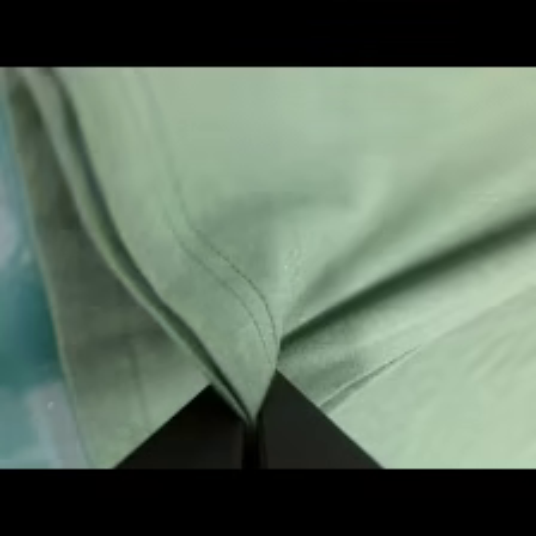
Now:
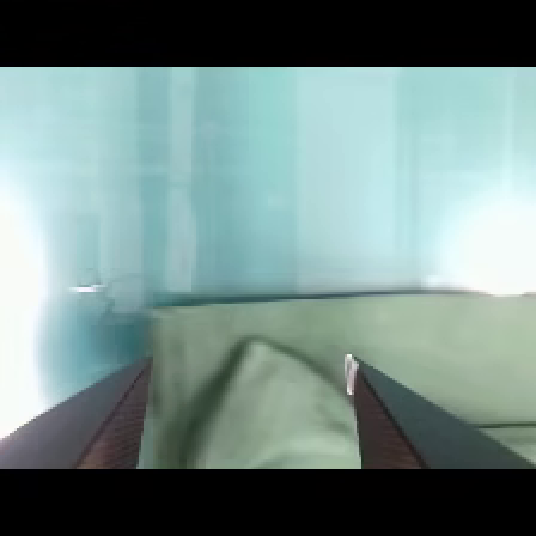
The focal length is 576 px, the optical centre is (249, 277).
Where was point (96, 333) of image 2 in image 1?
out of view
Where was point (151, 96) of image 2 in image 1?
out of view
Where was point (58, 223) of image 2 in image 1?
out of view
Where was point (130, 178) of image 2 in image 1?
out of view
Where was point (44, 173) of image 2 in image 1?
out of view
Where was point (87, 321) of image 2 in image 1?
out of view
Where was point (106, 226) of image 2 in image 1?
out of view
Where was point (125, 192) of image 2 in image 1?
out of view
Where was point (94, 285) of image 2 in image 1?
out of view
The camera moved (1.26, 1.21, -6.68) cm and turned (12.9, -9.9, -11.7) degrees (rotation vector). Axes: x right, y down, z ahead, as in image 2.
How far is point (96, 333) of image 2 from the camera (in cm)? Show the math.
Same point in image 1: out of view, so can't triangulate
Depth by eye ≈ 24.6 cm
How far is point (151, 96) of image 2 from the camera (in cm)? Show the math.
Same point in image 1: out of view, so can't triangulate
Depth by eye ≈ 24.4 cm
